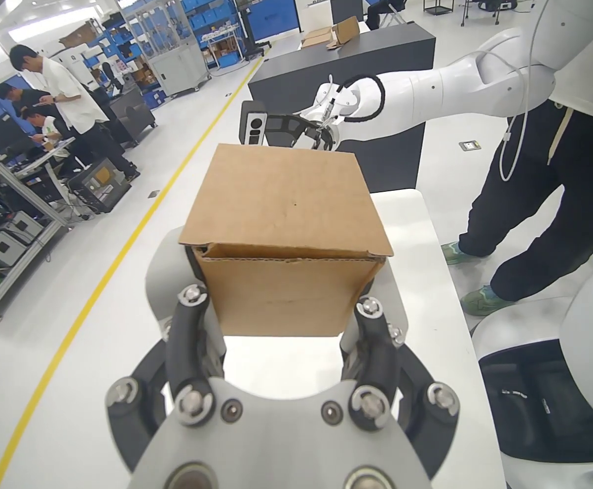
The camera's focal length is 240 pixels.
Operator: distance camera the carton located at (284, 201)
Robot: Roughly 0.106 m.
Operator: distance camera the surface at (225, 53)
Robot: Roughly 5.834 m.
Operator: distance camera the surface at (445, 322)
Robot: Roughly 0.438 m.
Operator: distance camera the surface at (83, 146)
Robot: Roughly 2.397 m.
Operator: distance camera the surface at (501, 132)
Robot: Roughly 1.781 m.
